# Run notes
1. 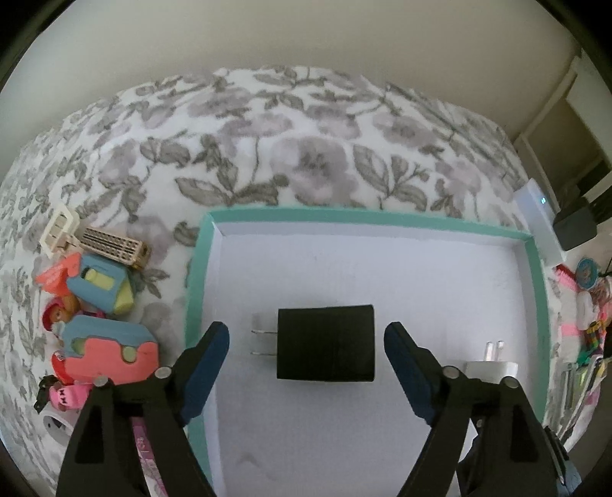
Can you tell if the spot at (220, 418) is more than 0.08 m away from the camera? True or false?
True.
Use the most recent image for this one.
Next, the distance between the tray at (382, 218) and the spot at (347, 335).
Approximately 0.078 m.
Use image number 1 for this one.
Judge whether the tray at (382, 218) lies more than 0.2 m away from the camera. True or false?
False.
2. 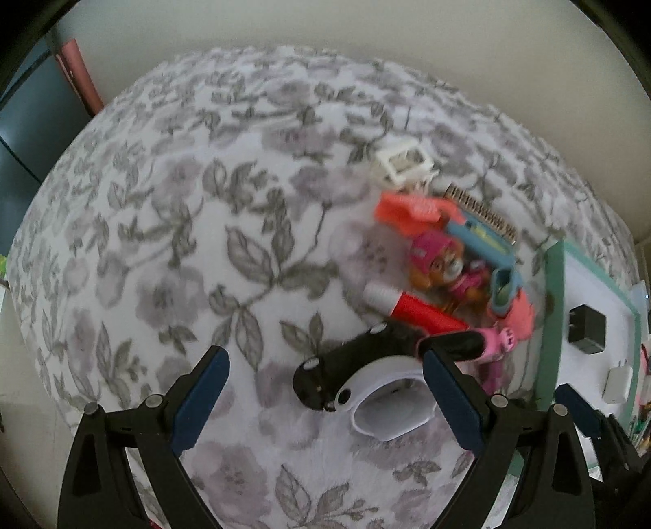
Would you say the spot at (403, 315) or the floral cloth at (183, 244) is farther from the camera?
The floral cloth at (183, 244).
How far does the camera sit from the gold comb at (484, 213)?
Approximately 0.185 m.
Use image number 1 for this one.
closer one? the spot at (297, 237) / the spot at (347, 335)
The spot at (347, 335).
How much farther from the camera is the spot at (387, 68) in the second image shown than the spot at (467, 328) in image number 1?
0.143 m.
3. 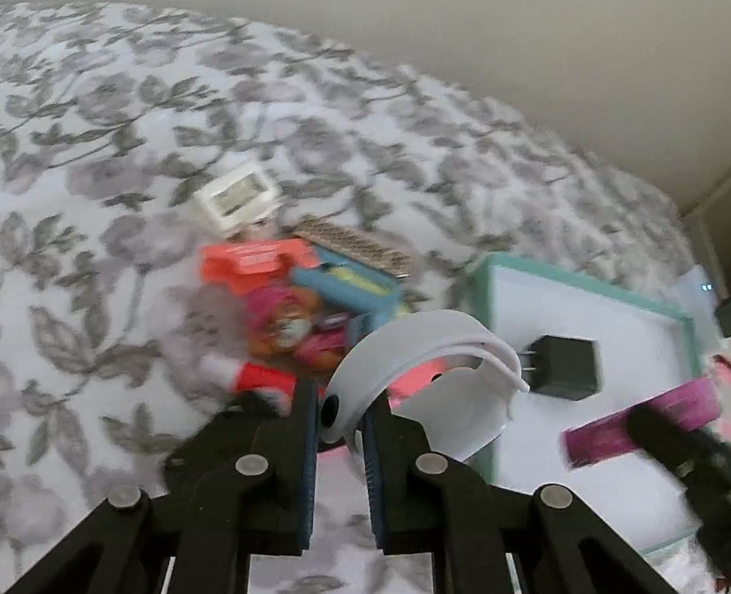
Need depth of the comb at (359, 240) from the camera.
Approximately 0.280 m.
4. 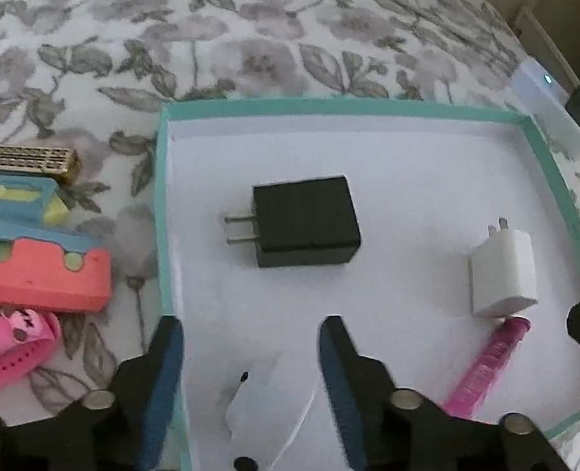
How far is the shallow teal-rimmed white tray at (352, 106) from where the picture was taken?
Approximately 0.244 m.
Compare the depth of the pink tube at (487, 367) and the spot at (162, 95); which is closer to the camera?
The pink tube at (487, 367).
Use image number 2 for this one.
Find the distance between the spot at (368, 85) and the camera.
Approximately 0.268 m.
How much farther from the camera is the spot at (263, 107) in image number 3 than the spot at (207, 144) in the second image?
0.100 m.
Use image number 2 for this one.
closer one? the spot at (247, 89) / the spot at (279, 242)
The spot at (279, 242).
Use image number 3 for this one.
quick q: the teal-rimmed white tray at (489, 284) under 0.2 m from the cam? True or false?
False.
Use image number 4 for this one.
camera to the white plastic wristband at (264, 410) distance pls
Approximately 0.179 m.
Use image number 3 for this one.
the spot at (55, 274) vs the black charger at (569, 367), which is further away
The black charger at (569, 367).
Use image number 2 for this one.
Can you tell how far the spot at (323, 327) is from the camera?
Approximately 0.169 m.
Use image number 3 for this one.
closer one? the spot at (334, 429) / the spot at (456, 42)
The spot at (334, 429).
